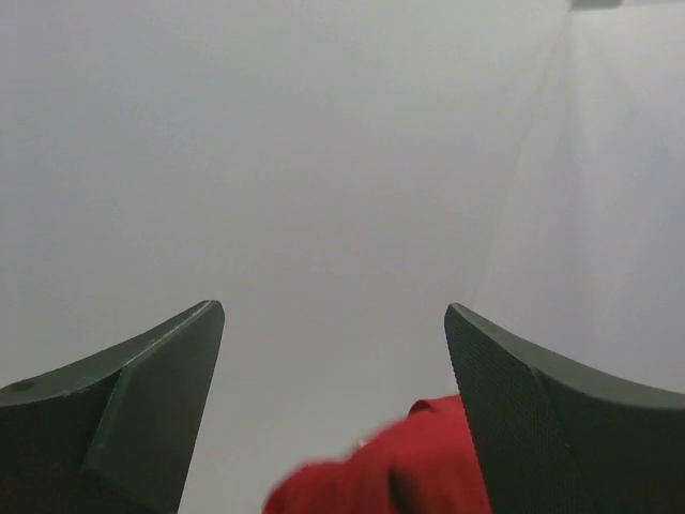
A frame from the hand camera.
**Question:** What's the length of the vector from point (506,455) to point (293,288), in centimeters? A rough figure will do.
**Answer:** 50 centimeters

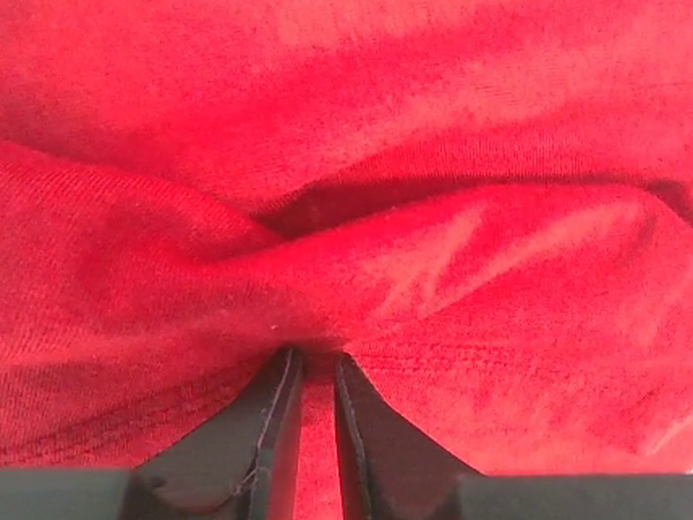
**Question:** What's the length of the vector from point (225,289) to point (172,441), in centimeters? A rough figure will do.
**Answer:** 4 centimeters

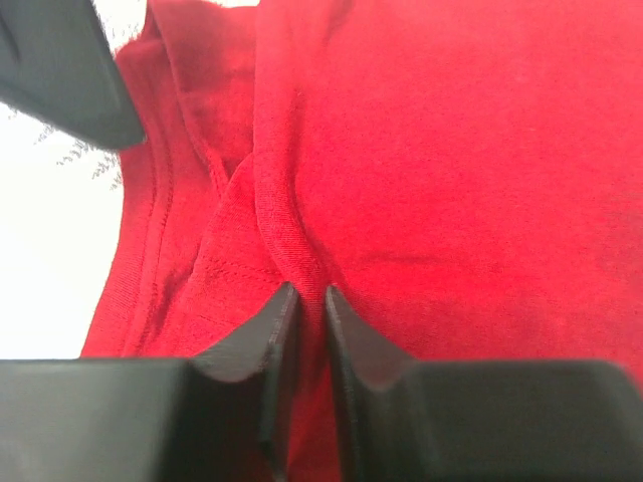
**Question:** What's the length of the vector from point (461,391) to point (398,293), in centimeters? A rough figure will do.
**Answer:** 11 centimeters

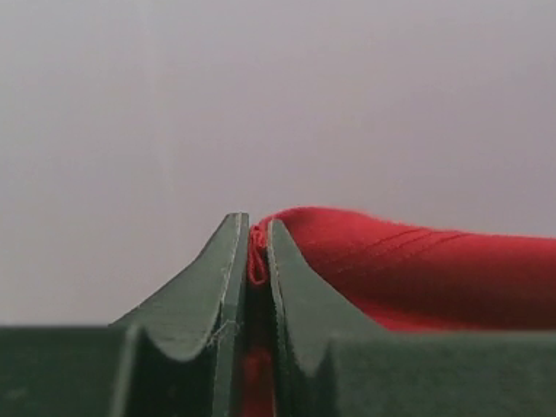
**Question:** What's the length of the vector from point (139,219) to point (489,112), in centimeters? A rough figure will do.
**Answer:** 43 centimeters

